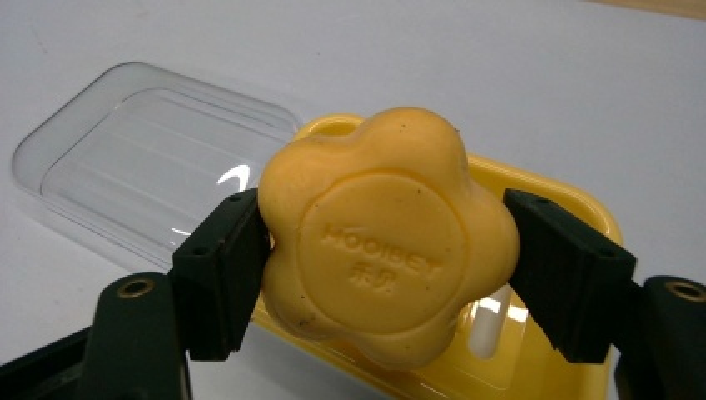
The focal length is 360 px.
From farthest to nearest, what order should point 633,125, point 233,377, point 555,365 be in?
point 633,125 → point 233,377 → point 555,365

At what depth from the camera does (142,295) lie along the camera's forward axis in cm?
6.2

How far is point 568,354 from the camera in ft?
0.234

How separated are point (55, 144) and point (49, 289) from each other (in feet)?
0.300

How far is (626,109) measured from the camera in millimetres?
202

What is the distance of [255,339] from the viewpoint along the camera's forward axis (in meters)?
0.145

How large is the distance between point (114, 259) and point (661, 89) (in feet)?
1.011

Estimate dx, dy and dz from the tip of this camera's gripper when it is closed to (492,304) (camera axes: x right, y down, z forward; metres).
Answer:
(0.046, 0.035, 0.030)

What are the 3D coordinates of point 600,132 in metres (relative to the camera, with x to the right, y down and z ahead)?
(0.134, -0.036, 0.194)

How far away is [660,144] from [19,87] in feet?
1.257

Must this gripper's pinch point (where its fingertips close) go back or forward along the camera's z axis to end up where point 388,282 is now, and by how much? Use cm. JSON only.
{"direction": "back", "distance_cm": 3.8}

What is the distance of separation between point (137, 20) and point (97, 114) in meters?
0.098

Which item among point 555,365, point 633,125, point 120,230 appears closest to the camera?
point 555,365

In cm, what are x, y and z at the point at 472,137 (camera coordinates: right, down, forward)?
(6.5, -3.4, 19.6)

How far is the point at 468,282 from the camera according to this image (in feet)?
0.243

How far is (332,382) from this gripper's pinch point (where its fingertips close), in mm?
69

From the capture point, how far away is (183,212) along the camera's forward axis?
0.178 metres

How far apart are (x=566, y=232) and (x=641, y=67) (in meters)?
0.217

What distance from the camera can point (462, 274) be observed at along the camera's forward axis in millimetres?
73

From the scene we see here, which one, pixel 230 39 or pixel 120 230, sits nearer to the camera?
pixel 120 230

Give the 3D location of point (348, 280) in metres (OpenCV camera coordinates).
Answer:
(-0.001, 0.017, 0.076)

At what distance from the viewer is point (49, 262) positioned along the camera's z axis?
0.549 ft

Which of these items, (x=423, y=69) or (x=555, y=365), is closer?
(x=555, y=365)

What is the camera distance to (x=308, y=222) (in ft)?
0.243

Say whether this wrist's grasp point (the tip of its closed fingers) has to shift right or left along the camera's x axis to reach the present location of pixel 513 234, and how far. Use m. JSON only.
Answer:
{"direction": "right", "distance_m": 0.027}
